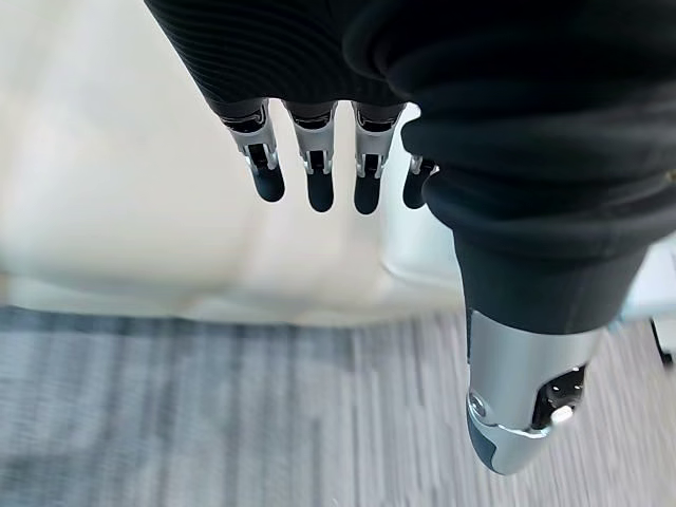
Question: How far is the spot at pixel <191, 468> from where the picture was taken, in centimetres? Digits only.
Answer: 54.2

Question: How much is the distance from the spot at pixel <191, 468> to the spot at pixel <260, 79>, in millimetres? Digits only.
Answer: 633

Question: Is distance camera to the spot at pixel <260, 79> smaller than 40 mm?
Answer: no

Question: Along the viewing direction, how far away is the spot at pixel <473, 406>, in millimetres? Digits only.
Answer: 76

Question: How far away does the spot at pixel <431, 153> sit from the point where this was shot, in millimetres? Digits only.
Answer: 62

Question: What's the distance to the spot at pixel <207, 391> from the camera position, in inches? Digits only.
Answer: 23.0

